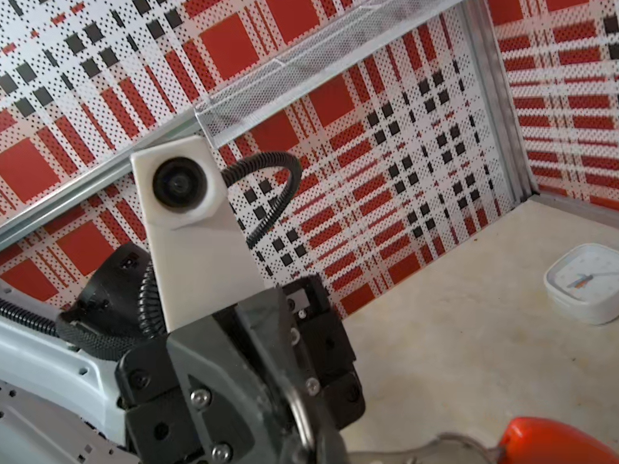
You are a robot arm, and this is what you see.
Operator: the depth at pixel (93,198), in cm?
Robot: Looks like 65 cm.
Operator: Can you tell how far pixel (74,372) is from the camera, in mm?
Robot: Maybe 291 mm.
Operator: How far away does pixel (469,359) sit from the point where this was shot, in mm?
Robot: Maybe 536 mm.
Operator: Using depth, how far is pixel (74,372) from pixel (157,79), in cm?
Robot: That's roughly 47 cm.
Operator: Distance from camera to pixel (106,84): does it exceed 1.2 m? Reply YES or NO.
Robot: NO
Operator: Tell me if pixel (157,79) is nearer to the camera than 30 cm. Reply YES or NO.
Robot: NO
